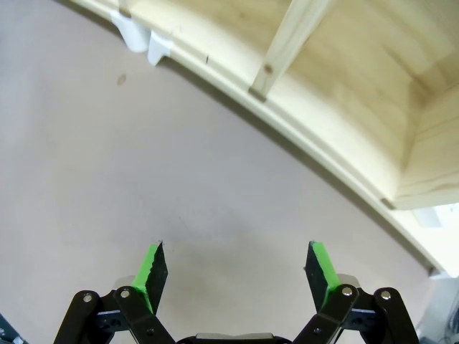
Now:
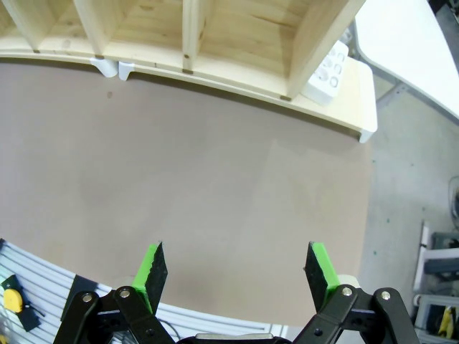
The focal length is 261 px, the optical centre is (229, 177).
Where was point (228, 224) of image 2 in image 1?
out of view
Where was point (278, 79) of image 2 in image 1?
[389, 166]
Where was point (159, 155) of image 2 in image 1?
[157, 213]
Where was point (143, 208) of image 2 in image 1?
[105, 283]
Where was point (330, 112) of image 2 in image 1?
[427, 241]
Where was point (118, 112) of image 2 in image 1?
[122, 113]
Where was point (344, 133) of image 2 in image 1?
[418, 261]
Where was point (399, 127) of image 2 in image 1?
hidden
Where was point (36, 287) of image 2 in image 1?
out of view
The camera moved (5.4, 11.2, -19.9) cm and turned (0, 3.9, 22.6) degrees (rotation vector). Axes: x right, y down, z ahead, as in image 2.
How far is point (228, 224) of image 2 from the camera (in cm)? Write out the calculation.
Same point in image 1: out of view, so can't triangulate
Depth by eye ≈ 45.9 cm
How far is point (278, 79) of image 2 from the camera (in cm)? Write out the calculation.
Same point in image 1: (389, 166)
Lens distortion: too large to triangulate
Depth by eye ≈ 47.0 cm
